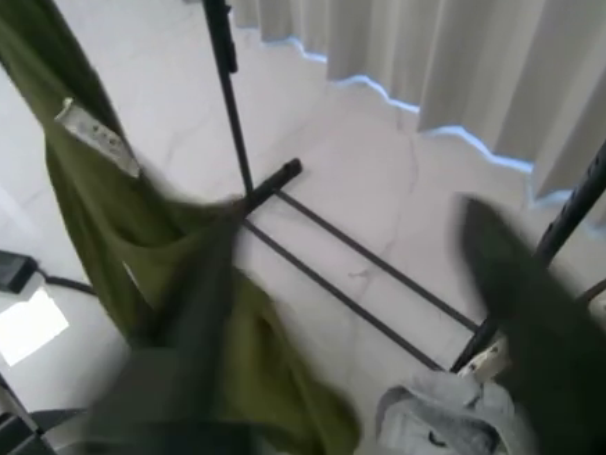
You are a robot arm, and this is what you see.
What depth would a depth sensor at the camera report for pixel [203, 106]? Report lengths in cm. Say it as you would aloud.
One hundred sixty-two centimetres

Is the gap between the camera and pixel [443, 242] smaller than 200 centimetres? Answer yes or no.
Yes

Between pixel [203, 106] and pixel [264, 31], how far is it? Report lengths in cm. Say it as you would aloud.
Forty-four centimetres

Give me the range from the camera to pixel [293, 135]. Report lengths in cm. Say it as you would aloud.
One hundred fifty centimetres

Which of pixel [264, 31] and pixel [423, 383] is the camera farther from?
Pixel [264, 31]

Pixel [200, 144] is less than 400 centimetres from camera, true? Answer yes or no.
Yes

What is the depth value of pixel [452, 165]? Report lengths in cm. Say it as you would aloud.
One hundred thirty-nine centimetres

